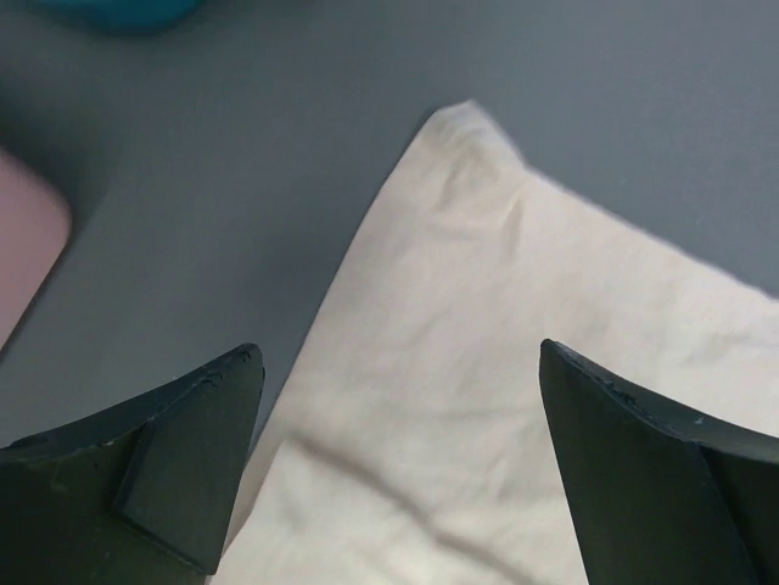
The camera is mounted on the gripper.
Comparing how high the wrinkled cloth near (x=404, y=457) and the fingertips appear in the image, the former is lower.
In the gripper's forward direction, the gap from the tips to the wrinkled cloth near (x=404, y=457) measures 13 millimeters.
